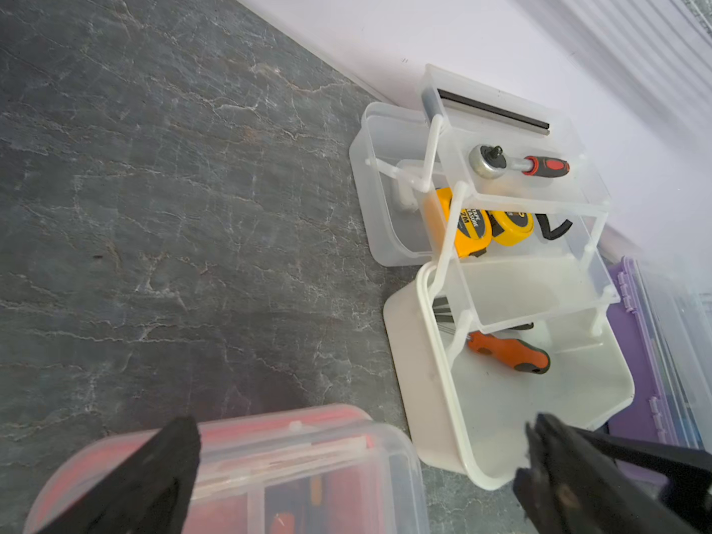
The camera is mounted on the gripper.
Q1. quick check: the handle @ [514, 352] left or right of the tool tip
Reply in plain English.
A1. Right.

Q2. Quick check: fingertips to the handle @ [514, 352], along the approach axis, how far, in metres? Reply in plain English.
A2. 0.214m forward.

